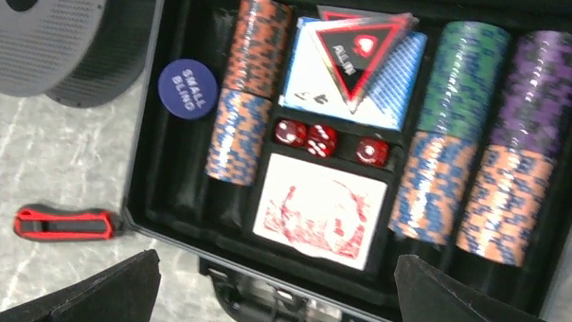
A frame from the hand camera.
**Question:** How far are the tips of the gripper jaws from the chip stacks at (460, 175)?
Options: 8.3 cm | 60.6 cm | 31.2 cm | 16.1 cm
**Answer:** 16.1 cm

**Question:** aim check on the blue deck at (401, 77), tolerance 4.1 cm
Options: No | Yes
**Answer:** No

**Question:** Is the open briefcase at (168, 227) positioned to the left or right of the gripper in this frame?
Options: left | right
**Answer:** left

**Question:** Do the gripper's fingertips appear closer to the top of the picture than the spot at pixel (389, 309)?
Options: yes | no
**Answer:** yes

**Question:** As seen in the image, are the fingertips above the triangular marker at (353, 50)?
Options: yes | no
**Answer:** no

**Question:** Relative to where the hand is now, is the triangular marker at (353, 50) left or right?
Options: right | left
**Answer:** right

